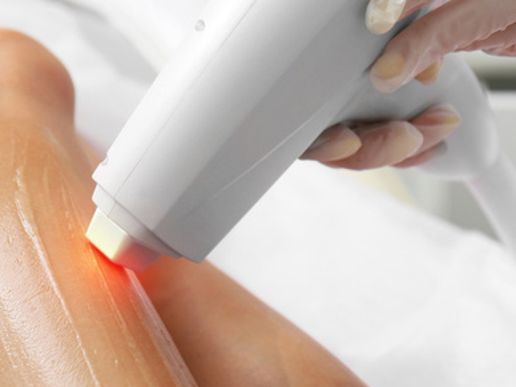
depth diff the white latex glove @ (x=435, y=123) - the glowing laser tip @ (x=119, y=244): 107 mm
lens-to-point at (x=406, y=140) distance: 587 mm
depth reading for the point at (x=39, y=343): 469 mm
